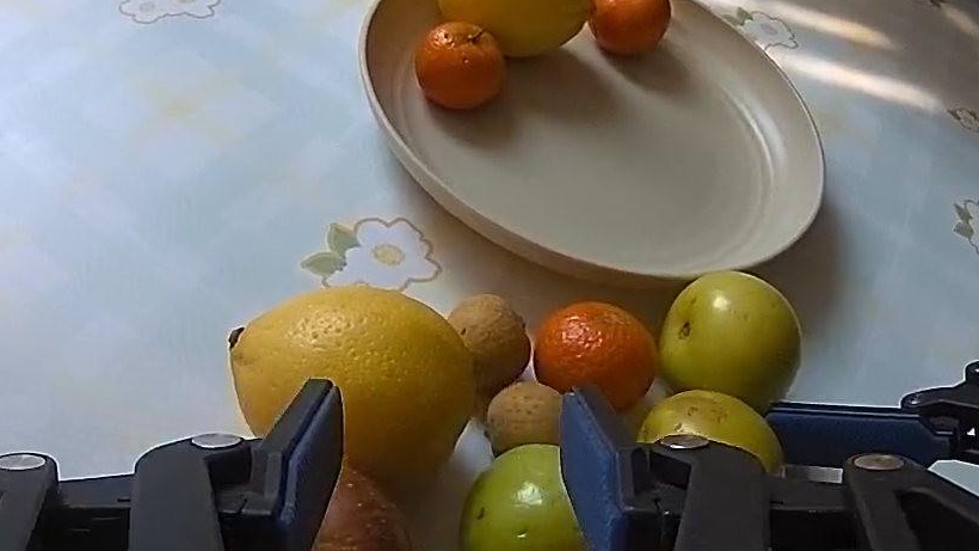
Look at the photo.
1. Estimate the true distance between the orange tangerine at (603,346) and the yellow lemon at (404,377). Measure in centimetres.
7.3cm
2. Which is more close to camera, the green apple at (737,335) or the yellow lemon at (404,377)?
the yellow lemon
